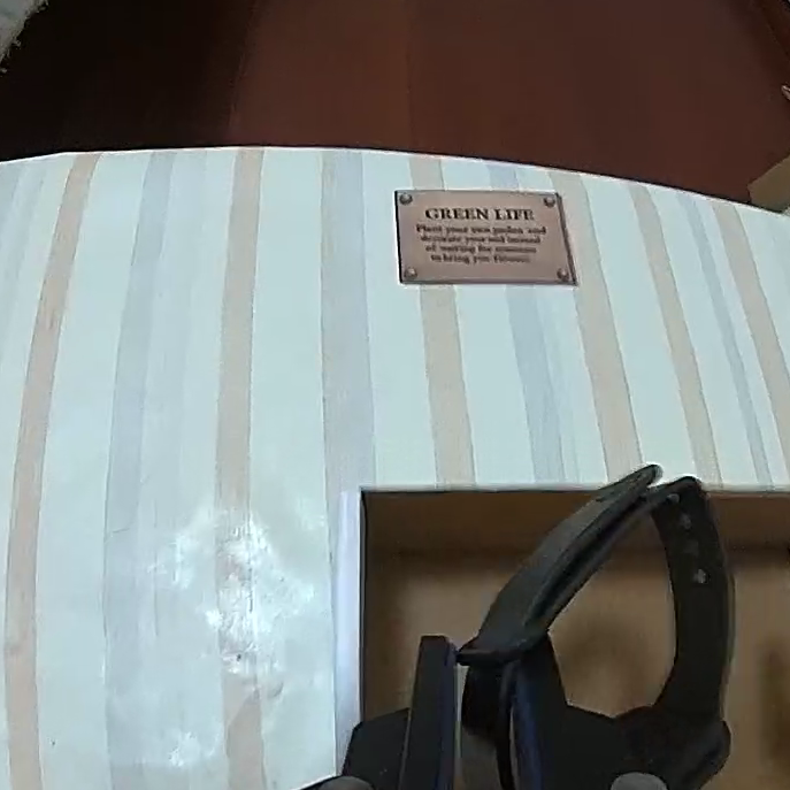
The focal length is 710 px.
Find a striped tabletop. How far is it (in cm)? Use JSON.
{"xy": [119, 439], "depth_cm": 23.9}
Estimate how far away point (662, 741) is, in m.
0.123
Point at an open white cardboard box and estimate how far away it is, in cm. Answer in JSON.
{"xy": [349, 612], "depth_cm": 16.9}
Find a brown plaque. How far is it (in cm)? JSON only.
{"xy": [486, 238], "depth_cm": 29.0}
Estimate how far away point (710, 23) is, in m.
1.111
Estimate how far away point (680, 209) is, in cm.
31.3
